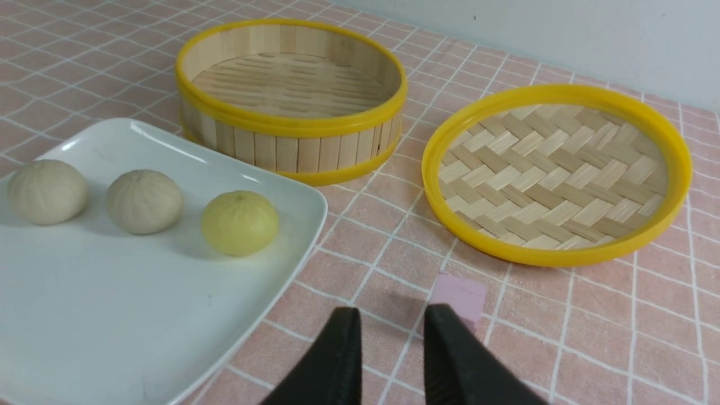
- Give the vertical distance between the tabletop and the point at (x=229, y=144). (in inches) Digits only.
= 1
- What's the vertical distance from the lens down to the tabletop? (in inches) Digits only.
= 11
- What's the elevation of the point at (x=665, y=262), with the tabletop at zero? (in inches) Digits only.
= 0
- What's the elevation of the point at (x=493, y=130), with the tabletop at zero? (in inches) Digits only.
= 1
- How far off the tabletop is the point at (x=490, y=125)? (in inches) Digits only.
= 1
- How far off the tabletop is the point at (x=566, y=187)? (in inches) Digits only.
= 1
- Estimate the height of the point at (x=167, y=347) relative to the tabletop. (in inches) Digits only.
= 0
